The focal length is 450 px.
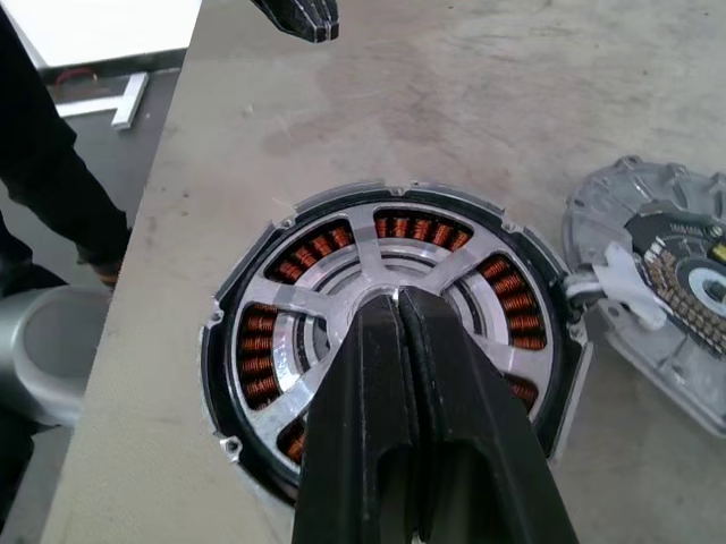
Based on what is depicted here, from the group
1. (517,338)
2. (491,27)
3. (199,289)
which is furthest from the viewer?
(491,27)

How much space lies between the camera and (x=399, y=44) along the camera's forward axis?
9.81 inches

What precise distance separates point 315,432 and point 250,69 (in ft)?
0.801

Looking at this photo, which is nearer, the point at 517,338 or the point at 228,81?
the point at 517,338

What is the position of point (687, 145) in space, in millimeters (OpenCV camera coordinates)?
(137, -54, 187)

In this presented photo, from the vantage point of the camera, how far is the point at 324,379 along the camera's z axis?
0.069 m

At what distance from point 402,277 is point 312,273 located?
25 millimetres

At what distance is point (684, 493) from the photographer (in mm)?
121

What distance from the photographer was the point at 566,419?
96 mm

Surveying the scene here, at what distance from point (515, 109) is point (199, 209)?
0.500 ft

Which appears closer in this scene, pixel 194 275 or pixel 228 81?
pixel 194 275

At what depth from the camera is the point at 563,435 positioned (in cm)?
9.5

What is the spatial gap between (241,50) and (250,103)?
0.053m

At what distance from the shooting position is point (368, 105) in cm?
22.6

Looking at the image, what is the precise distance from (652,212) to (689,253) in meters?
0.016

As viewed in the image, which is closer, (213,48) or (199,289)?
(199,289)

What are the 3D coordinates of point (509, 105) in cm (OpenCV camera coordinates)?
(7.2, -8.0, 21.3)

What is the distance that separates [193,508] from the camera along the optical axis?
5.18 inches

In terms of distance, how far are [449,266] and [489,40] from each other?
7.17 inches

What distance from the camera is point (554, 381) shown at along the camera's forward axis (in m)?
0.099

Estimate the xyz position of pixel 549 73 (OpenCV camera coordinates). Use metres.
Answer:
(0.094, -0.099, 0.222)

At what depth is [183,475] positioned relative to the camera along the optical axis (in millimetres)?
137

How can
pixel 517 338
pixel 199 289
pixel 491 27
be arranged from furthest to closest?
pixel 491 27
pixel 199 289
pixel 517 338
